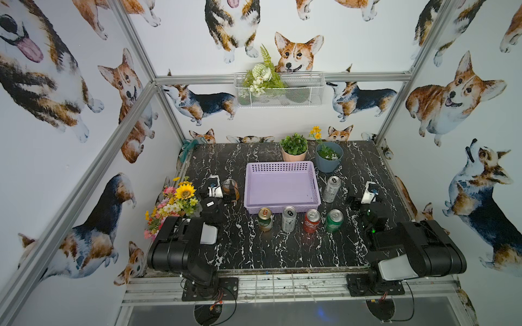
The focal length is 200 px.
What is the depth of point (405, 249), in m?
0.508
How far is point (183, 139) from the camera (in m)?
1.209
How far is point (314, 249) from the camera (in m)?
0.848
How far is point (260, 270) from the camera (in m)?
0.809
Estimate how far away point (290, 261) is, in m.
0.817
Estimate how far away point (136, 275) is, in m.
0.821
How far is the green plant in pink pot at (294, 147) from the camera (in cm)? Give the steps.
Edge pixels: (281, 150), (307, 144)
Actual span ≈ 13.8 cm
Span in the image = √((307 - 281)² + (150 - 144)²) = 27 px
Distance = focal length × actual span / span in the image = 200 × 13.8 / 27 = 102.2 cm
